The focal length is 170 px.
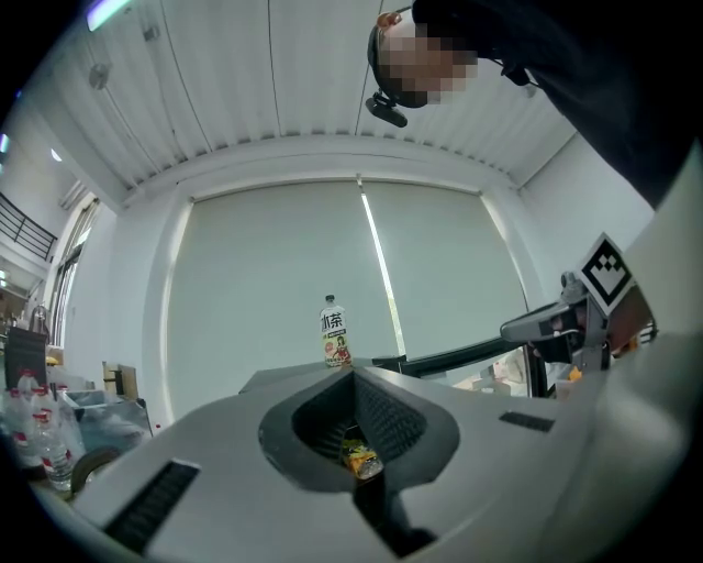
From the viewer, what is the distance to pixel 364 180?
1.65 metres

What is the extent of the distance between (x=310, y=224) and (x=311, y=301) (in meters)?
0.69

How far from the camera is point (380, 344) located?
1141mm

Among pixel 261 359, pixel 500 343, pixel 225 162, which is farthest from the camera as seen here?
pixel 225 162

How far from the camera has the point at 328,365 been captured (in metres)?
0.46

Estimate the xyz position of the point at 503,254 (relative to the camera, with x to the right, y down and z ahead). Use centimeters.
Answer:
(190.7, -36.0, 163.6)

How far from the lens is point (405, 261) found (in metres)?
1.38

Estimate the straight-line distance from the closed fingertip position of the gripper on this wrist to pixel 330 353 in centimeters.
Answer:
39.3

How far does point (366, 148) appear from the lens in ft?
4.88

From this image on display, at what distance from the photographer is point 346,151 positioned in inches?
57.76

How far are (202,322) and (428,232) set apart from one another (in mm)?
2144

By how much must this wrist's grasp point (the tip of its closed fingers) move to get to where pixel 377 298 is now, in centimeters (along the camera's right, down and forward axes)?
(18.8, 6.4, 113.8)

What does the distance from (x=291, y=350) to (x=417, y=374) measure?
0.93 m

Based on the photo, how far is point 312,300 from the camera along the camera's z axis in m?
1.18

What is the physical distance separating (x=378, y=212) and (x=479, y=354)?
1.47m

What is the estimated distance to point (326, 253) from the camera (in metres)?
1.32

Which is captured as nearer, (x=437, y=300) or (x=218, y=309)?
(x=218, y=309)

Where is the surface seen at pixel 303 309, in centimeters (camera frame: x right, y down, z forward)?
(-34.3, 18.9, 115.2)

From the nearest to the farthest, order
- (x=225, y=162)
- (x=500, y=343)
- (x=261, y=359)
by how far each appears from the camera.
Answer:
(x=500, y=343)
(x=261, y=359)
(x=225, y=162)

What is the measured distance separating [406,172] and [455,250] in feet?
3.44

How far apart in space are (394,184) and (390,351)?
68.37 inches

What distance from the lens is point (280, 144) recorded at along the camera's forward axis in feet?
4.36

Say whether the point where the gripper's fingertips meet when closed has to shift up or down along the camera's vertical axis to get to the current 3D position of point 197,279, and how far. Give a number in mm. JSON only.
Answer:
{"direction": "up", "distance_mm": 82}

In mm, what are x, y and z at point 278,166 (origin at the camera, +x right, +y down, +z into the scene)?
(-745, -1190, 1404)

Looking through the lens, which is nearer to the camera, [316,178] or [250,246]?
[250,246]

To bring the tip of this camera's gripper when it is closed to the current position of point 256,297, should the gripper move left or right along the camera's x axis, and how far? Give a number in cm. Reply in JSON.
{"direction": "left", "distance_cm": 71.4}

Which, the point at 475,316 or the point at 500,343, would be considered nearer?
the point at 500,343
